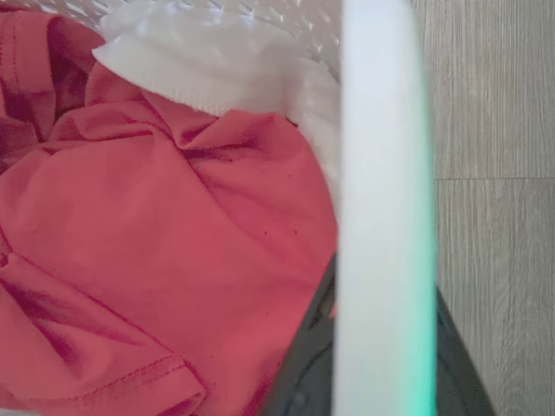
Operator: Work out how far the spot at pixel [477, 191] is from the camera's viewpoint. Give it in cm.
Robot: 33.6 centimetres
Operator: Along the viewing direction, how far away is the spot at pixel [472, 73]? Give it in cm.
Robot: 34.0 centimetres
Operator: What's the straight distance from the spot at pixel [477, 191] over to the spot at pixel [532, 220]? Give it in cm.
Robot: 4.7 centimetres
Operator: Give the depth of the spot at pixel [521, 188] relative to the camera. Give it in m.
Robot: 0.325 metres
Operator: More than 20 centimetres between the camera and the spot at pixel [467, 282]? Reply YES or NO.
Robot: YES
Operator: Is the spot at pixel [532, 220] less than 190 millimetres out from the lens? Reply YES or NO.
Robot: NO
